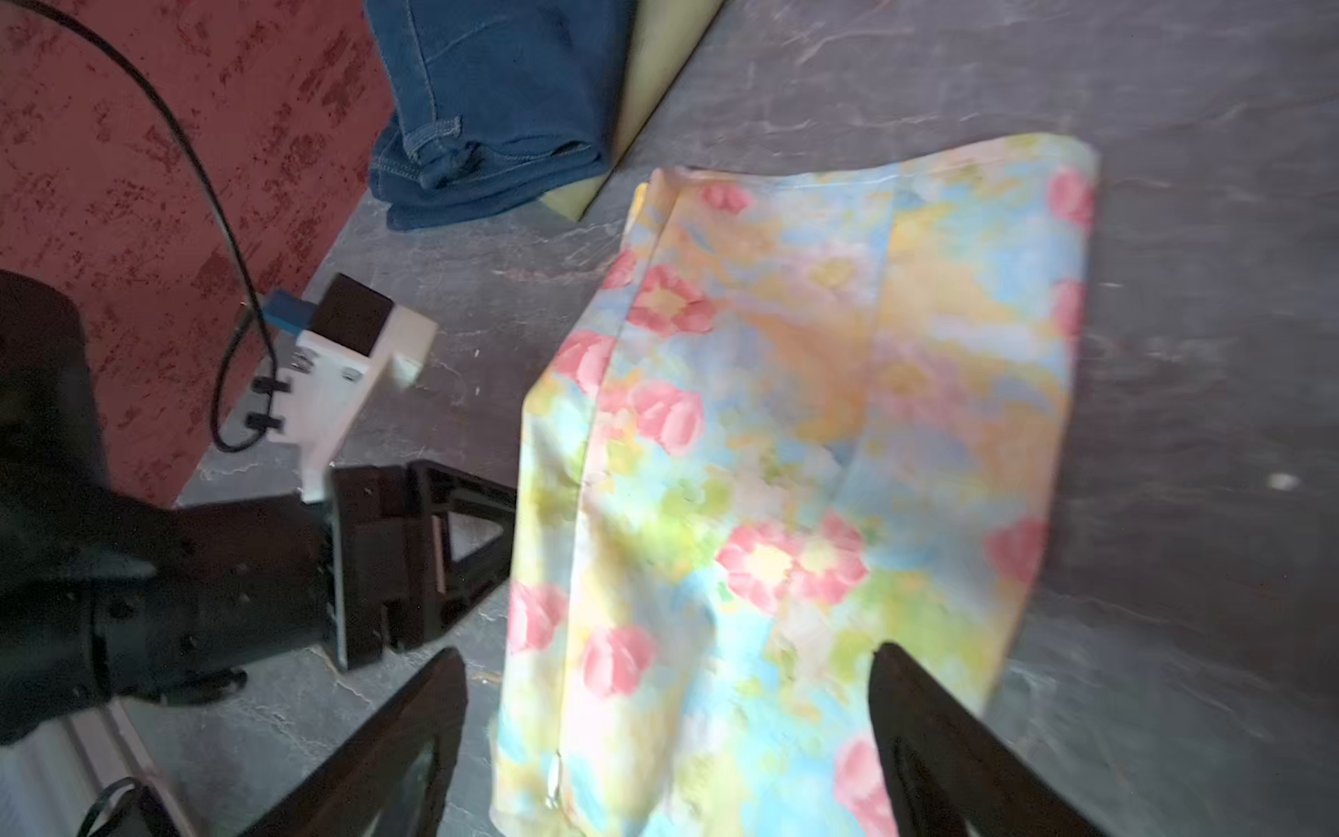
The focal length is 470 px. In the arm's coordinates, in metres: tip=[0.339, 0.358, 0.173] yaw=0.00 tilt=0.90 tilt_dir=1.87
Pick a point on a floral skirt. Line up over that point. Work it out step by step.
Floral skirt: at (797, 405)
Going straight down, the gripper lands at: (761, 645)
Error right in the image ≈ 0.025 m
Error up in the image ≈ 0.091 m
Image right, in the arm's axes = (cos(yaw), sin(yaw)) = (cos(0.00), sin(0.00)) = (1.000, 0.000)
Image up, in the arm's axes = (-sin(yaw), cos(yaw)) = (0.000, 1.000)
Move = error right * image right + error up * image up = 0.025 * (1.000, 0.000) + 0.091 * (0.000, 1.000) = (0.025, 0.091) m
Target = tip + move = (0.339, 0.358) + (0.025, 0.091) = (0.364, 0.449) m
Distance to move = sqrt(0.025^2 + 0.091^2) = 0.094 m
Lined up before the move (within 0.02 m)? 0.094 >= 0.02, so no
